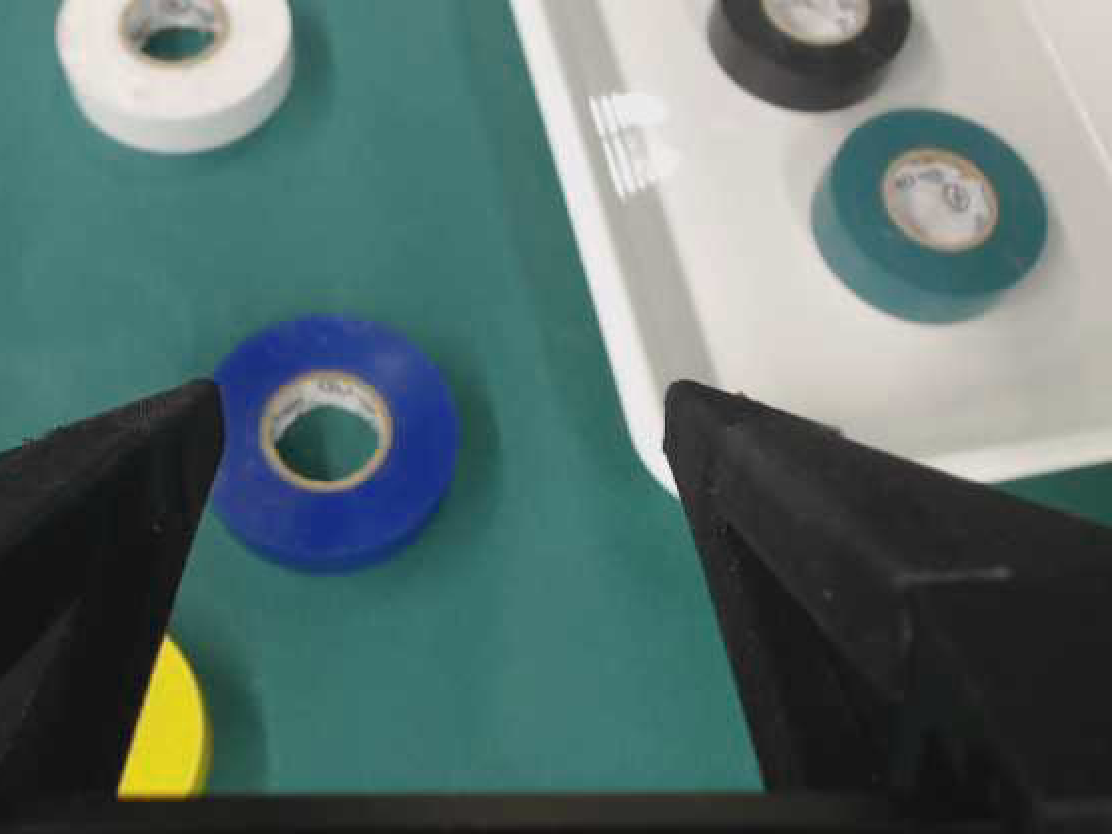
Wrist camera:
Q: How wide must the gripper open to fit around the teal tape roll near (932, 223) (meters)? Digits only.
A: 0.068
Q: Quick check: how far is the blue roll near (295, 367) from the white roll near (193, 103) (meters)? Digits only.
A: 0.101
